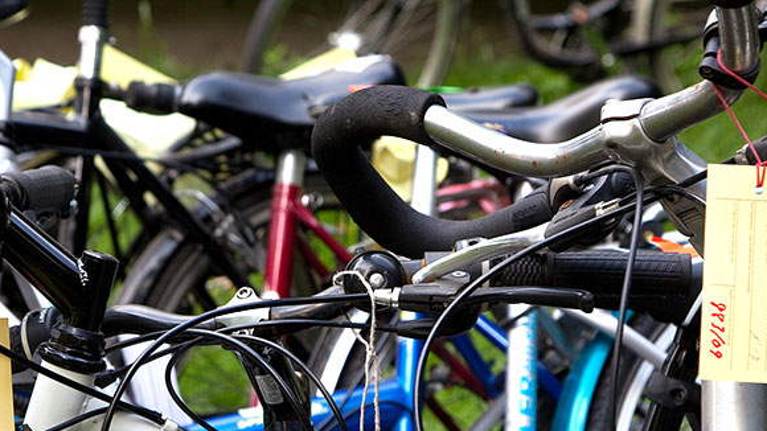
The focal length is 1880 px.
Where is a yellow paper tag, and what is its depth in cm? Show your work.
Position in the image: (754, 276)
Endpoints: (751, 382), (754, 168)
Apparent size = sqrt((754 - 751)^2 + (382 - 168)^2) = 214 px
Real size: about 12.0 cm
Depth = focal length * real size / apparent size = 1880 * 12.0 / 214 = 105.4 cm
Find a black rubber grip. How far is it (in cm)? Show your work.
Position in the image: (374, 188)
Endpoints: (323, 115), (488, 237)
Apparent size = sqrt((488 - 323)^2 + (237 - 115)^2) = 205 px
Real size: about 13.2 cm
Depth = focal length * real size / apparent size = 1880 * 13.2 / 205 = 121.1 cm
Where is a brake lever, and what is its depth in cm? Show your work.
Position in the image: (478, 253)
Endpoints: (410, 278), (549, 224)
Apparent size = sqrt((549 - 410)^2 + (278 - 224)^2) = 149 px
Real size: about 8.9 cm
Depth = focal length * real size / apparent size = 1880 * 8.9 / 149 = 112.3 cm
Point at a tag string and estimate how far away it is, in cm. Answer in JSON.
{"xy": [739, 126], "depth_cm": 106.4}
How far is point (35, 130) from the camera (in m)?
2.063
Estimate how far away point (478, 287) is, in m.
1.127
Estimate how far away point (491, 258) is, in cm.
114.7
